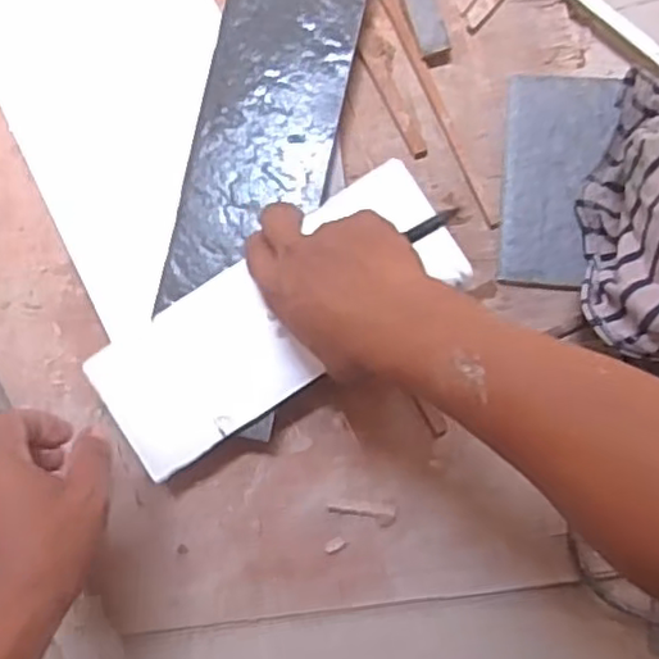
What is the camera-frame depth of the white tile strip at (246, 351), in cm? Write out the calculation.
Opposite edges: (115, 424), (436, 211)
Physical span across the line of sight ≈ 25.5 cm
Span in the image = √((436 − 115)² + (424 − 211)²) = 385 px
Focal length ≈ 790 px
Distance = focal length × physical span / span in the image = 790 × 25.5 / 385 = 52.3 cm
